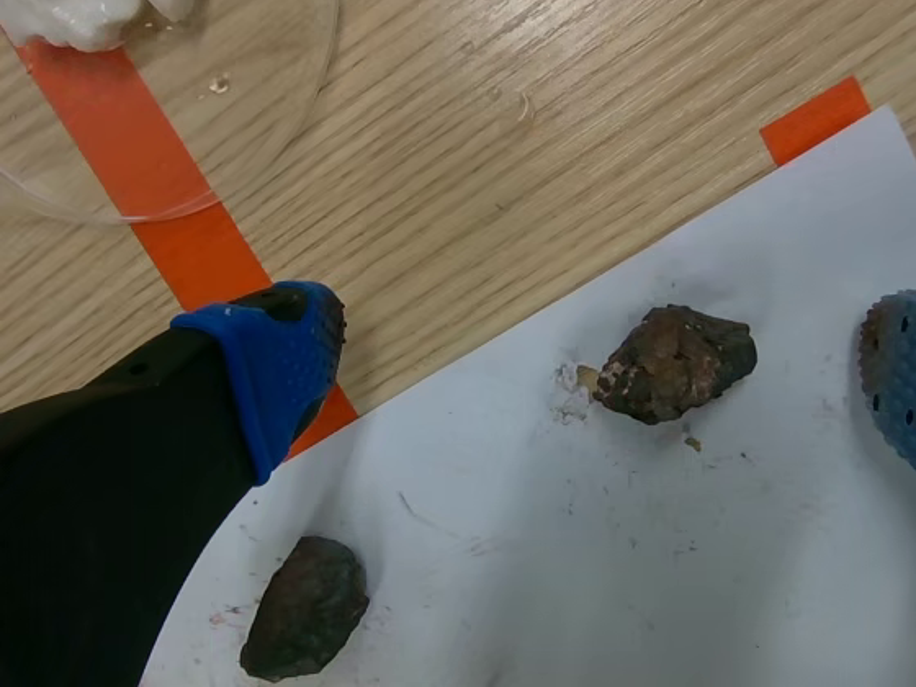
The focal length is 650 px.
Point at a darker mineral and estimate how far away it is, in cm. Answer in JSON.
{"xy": [306, 607], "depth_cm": 12.2}
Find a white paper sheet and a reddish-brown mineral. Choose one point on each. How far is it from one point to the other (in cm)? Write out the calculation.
White paper sheet: at (785, 558), depth ≈ 12.8 cm
Reddish-brown mineral: at (674, 365), depth ≈ 10.8 cm
Difference across the image ≈ 4.9 cm
Depth difference = 12.8 - 10.8 = 2.0 cm
Total distance = √(difference across the image² + depth difference²) = √(4.9² + 2.0²) = 5.3 cm
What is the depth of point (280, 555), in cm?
13.7
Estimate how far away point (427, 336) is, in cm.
12.9
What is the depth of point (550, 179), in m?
0.124
